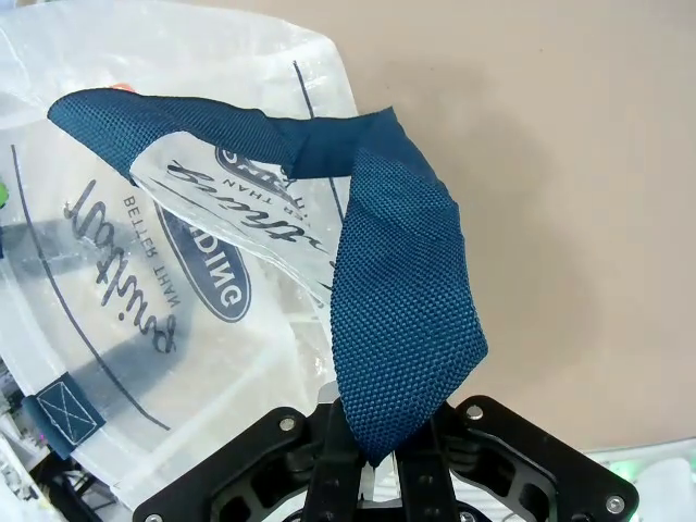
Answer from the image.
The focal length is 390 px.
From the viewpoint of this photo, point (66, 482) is 46.7 inches away.
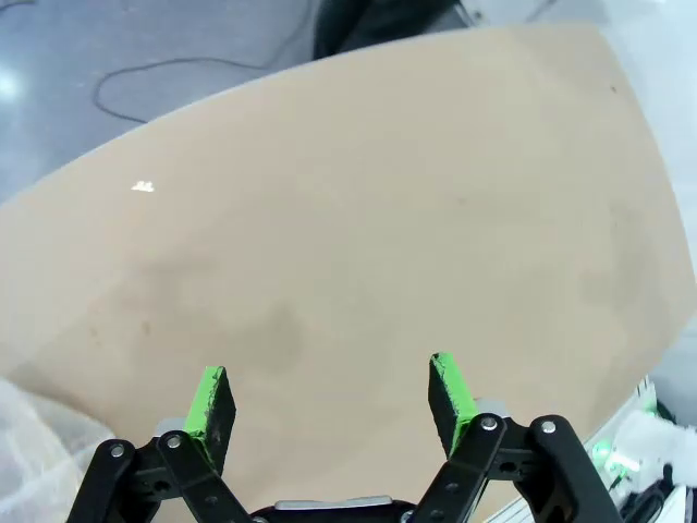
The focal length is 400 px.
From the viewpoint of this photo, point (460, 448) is 3.5 inches away.
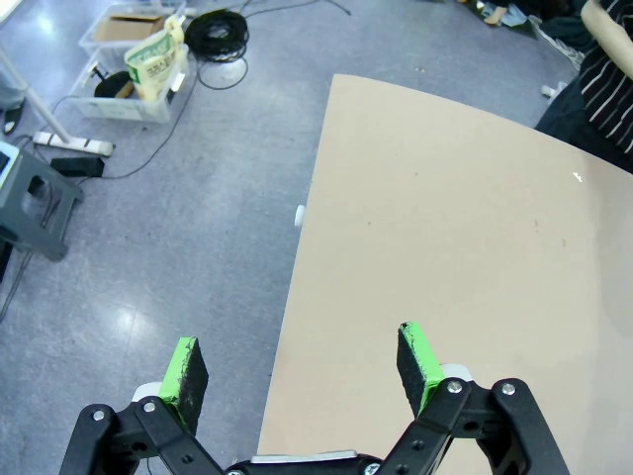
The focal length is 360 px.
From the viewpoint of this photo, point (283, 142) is 57.4 inches away.
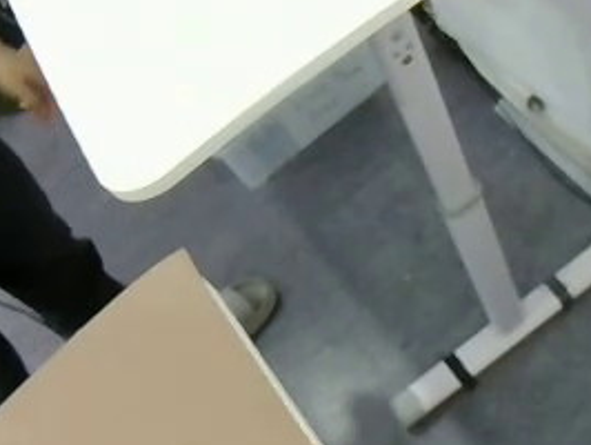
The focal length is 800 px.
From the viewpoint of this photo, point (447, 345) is 57.5 inches away.
